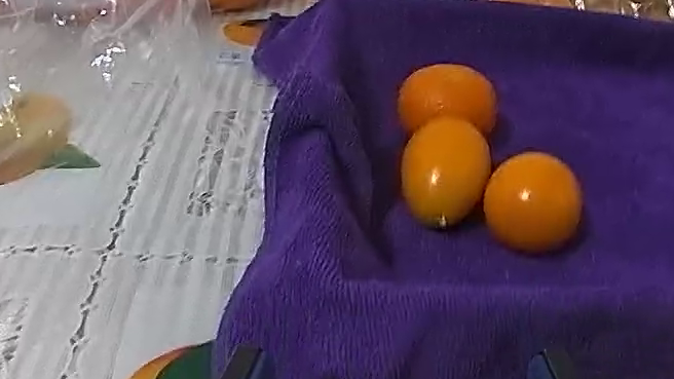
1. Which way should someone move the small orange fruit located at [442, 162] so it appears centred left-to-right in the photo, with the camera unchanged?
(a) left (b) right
a
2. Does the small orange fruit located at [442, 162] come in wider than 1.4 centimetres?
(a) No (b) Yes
b
